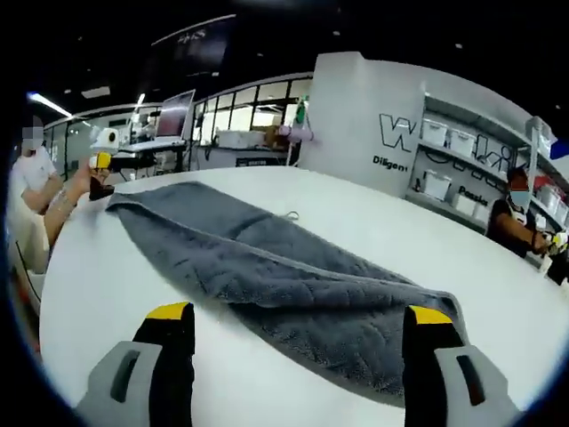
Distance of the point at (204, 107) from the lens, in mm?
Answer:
I'd say 5207 mm.
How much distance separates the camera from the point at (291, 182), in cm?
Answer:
About 70.2 cm.
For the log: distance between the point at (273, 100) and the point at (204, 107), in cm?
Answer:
Roughly 335.8 cm.
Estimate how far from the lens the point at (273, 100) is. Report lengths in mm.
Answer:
The point at (273, 100) sits about 3718 mm away.
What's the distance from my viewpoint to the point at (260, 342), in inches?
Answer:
I'd estimate 5.1 in.
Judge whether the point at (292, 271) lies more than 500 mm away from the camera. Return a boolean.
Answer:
False
